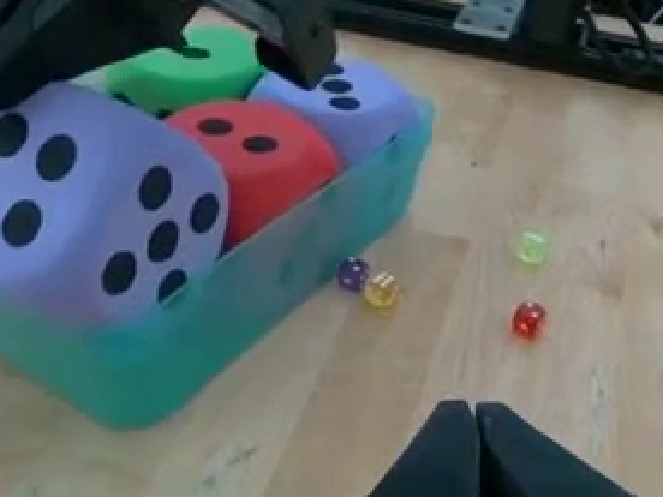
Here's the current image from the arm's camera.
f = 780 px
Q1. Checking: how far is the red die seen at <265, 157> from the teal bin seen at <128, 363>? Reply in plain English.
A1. I get 117 mm.

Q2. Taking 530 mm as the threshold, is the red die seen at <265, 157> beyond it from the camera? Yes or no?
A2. no

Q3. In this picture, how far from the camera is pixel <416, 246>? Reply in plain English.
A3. Looks like 457 mm.

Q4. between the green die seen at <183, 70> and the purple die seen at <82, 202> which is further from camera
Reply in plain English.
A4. The green die.

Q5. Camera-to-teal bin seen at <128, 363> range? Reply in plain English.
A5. 309 mm, roughly.

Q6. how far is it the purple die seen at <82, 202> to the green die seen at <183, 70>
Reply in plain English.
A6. approx 157 mm

